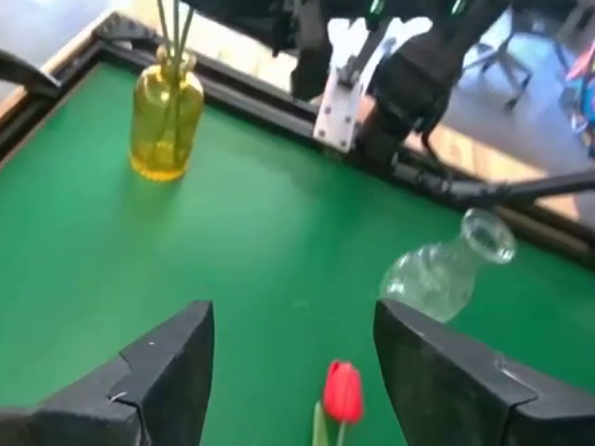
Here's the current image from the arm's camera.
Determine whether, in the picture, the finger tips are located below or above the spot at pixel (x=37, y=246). The finger tips appear below the spot at pixel (x=37, y=246) in the picture.
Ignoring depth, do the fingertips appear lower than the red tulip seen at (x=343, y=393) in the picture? No.
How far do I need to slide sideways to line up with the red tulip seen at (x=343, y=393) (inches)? About 2.4 in right.
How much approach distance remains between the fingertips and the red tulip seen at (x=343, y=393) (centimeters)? The red tulip seen at (x=343, y=393): 19.2 cm.
